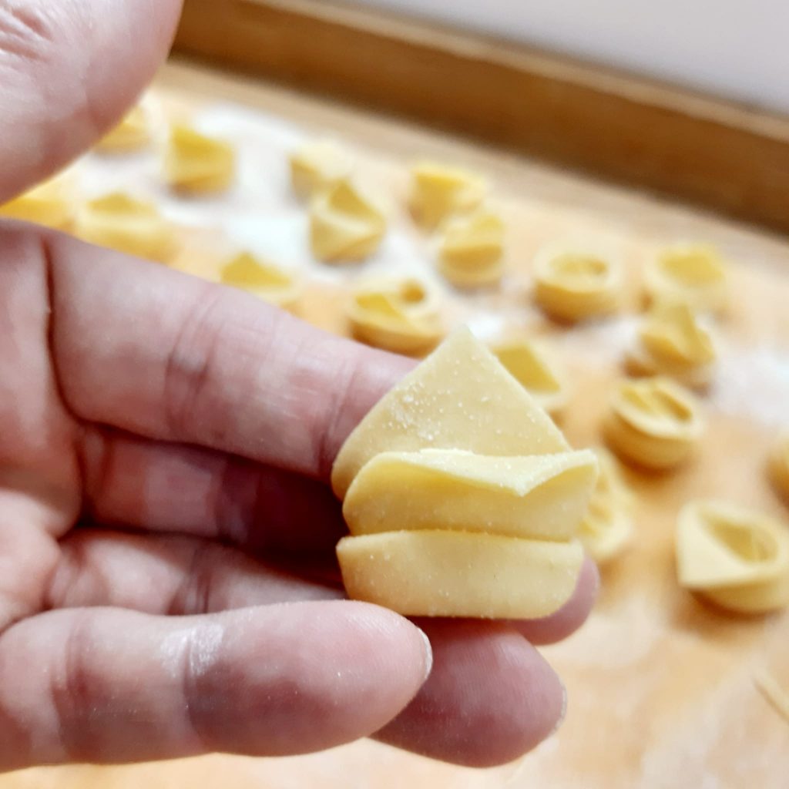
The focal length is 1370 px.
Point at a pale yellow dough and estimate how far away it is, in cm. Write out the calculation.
Position in the image: (472, 494)
Endpoints: (347, 494), (591, 491)
Size in the image = sqrt((591 - 347)^2 + (494 - 491)^2) = 244 px
Real size: about 2.7 cm
Depth = focal length * real size / size in the image = 1370 * 2.7 / 244 = 15.2 cm
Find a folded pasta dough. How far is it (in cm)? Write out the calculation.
Position in the image: (460, 573)
Endpoints: (341, 566), (576, 579)
Size in the image = sqrt((576 - 341)^2 + (579 - 566)^2) = 235 px
Real size: about 2.6 cm
Depth = focal length * real size / size in the image = 1370 * 2.6 / 235 = 15.2 cm
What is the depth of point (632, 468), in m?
0.216
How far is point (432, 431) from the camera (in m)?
0.157
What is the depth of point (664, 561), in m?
0.203
